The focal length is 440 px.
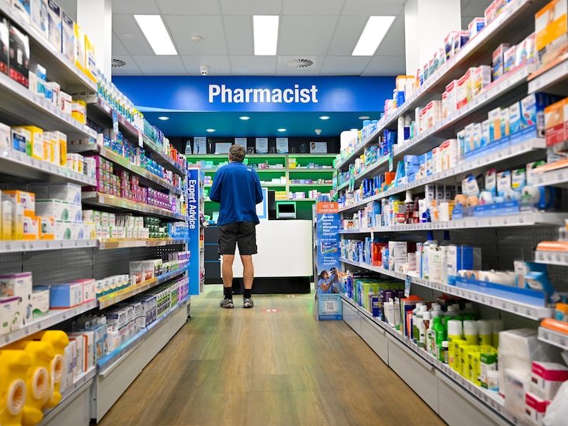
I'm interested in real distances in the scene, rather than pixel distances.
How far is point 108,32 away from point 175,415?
3.96 meters

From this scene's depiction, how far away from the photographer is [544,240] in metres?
2.31

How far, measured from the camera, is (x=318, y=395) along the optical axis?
2.85 m

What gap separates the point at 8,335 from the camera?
1752 mm

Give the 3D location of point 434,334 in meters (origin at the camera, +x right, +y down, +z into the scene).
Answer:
(0.89, 0.72, 2.61)

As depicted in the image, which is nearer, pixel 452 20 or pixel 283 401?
pixel 283 401

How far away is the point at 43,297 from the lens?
2148 millimetres

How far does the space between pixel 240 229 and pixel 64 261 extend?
3.39 meters

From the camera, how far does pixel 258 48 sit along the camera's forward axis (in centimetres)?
730

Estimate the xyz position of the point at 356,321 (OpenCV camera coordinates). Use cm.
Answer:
(78, 115, 471)

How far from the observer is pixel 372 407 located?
2631mm

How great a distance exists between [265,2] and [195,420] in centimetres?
521

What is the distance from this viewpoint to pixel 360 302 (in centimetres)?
468

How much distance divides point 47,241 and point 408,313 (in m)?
2.30

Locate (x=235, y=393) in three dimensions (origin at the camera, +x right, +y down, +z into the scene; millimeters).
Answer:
(-322, 1189, 2922)

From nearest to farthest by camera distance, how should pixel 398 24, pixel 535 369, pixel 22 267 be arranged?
pixel 535 369 < pixel 22 267 < pixel 398 24

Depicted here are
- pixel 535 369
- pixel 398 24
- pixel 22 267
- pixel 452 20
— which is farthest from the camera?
pixel 398 24

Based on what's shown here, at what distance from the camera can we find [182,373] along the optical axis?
3358 mm

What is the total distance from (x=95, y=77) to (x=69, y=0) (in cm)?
382

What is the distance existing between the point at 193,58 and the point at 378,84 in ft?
12.1

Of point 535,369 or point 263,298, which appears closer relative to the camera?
point 535,369

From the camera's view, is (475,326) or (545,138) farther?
(475,326)

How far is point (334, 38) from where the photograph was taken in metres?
6.98
